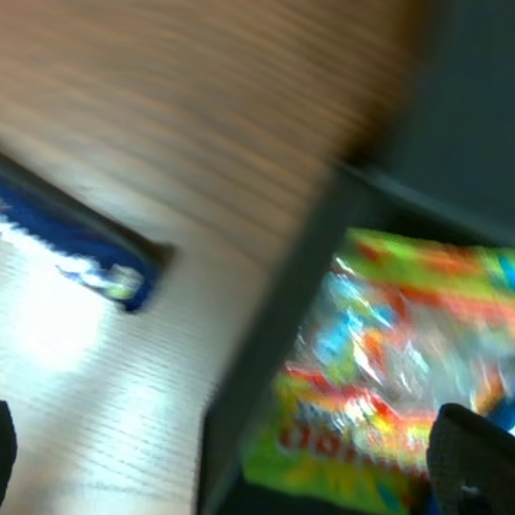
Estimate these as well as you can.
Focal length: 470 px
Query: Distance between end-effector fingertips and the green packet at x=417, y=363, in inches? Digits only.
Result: 7.8
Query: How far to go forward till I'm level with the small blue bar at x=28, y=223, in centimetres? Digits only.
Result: 15.1
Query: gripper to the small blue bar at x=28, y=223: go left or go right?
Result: left
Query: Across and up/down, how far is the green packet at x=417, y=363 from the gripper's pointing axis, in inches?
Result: right 4.4; down 3.6
